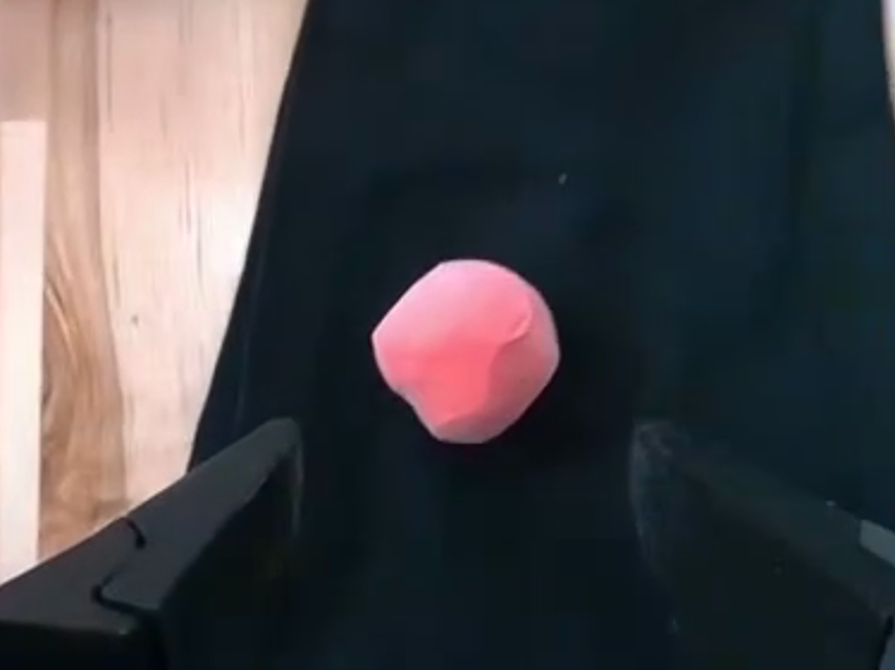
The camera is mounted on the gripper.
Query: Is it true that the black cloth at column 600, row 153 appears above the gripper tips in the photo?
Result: Yes
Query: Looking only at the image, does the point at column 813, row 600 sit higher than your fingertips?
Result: No
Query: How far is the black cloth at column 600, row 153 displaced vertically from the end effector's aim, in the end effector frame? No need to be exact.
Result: Up 32 mm
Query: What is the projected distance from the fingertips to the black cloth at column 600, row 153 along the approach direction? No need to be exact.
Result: 83 mm
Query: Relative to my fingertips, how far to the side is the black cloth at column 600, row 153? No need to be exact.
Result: Right 33 mm
